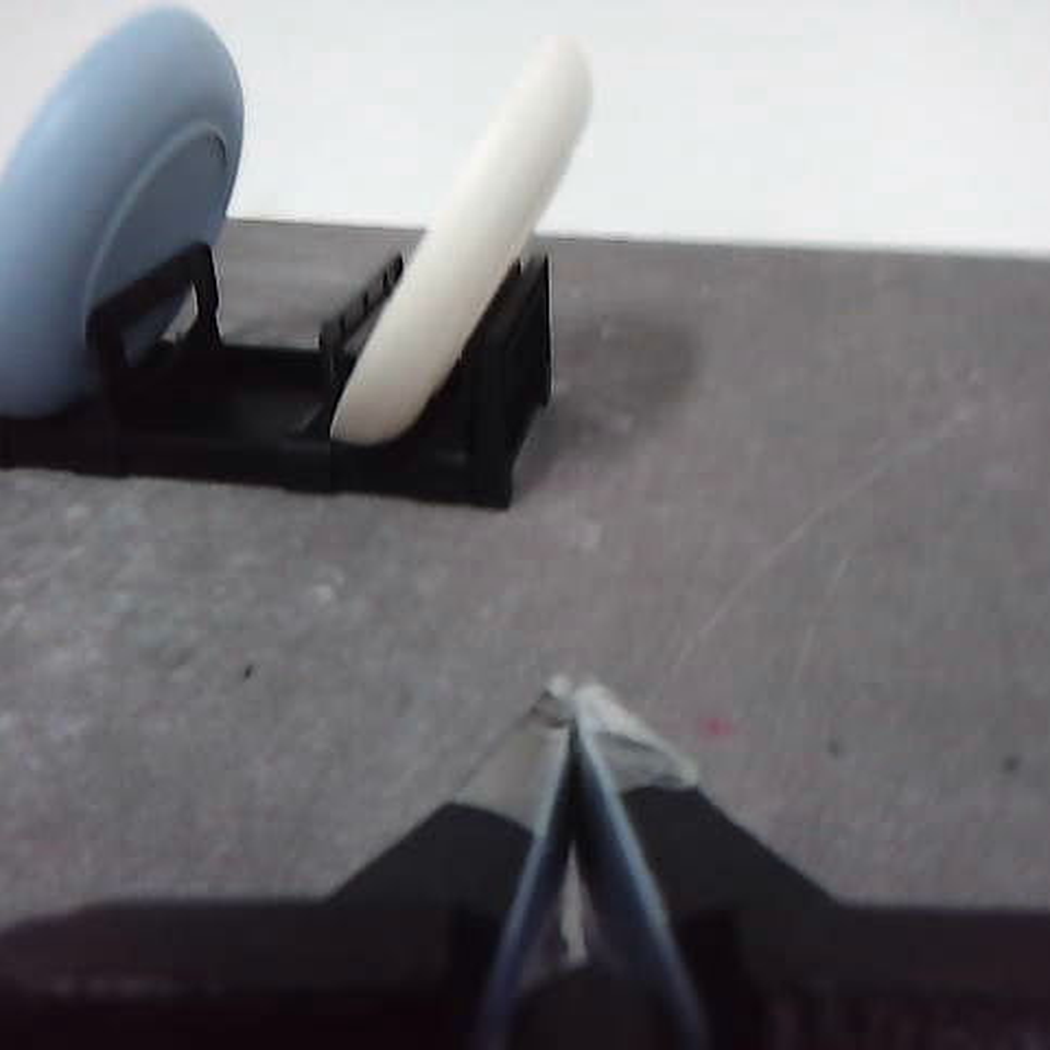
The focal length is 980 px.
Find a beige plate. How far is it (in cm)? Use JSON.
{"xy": [473, 243], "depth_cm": 33.8}
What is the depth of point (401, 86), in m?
0.725
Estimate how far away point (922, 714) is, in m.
0.320
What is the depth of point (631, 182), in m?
0.735
